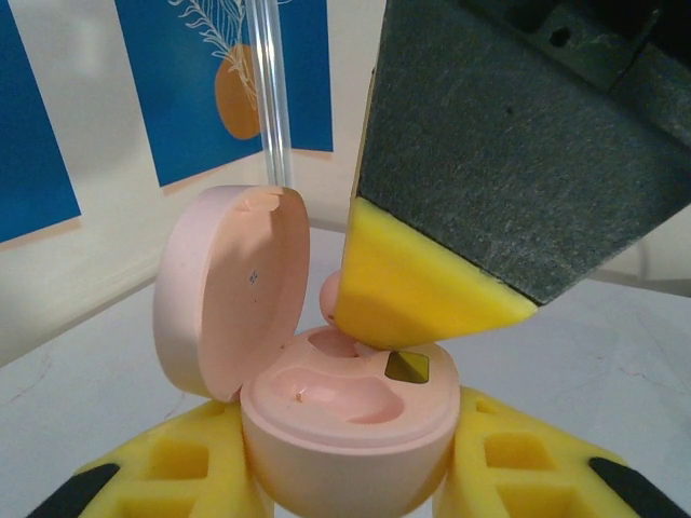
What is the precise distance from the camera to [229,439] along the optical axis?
2.67 inches

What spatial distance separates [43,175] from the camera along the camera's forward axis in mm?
499

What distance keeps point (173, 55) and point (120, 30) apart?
84mm

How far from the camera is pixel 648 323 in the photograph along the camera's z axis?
50.5 centimetres

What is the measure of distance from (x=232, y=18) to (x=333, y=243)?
41.5 cm

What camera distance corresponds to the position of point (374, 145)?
65 mm

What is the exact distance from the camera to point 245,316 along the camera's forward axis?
8.6 cm

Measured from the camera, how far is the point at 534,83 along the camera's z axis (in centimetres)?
6.0

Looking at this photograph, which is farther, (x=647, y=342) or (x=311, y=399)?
(x=647, y=342)

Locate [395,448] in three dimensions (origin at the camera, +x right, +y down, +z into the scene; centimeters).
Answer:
(0.7, 2.7, 6.1)

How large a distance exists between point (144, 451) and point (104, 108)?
0.604 m

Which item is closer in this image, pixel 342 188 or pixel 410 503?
pixel 410 503

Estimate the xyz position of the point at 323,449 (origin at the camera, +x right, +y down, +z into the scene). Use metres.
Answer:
(-0.003, 0.027, 0.060)

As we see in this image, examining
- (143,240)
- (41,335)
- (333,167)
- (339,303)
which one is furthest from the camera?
(333,167)

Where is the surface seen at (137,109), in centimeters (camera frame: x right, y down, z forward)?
(-29.1, -20.8, 58.9)

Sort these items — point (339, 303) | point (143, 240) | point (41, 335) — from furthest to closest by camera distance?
point (143, 240) → point (41, 335) → point (339, 303)

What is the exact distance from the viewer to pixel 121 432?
1.279 feet

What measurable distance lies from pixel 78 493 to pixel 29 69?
0.574 meters

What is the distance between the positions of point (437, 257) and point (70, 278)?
0.611 m

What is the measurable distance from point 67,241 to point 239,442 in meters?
0.582

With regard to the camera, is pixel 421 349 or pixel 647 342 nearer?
pixel 421 349

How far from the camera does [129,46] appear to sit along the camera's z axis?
1.842 feet

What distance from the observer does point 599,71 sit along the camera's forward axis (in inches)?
2.41
